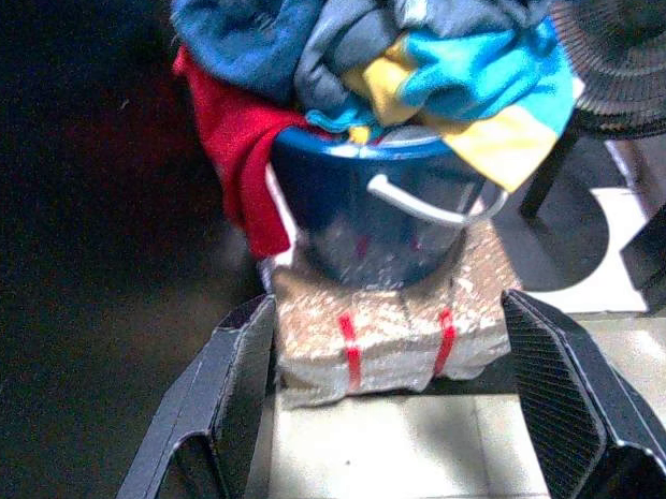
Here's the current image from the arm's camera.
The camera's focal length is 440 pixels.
Subtracting the depth of the point at 624,68 from that of the point at 620,267 gives 11.6 in.
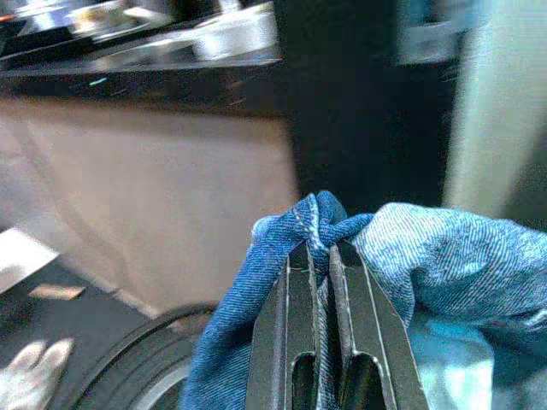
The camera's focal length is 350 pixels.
Subtracting the depth of the point at 305,314 from that of the point at 441,396 gives 1.0 in.
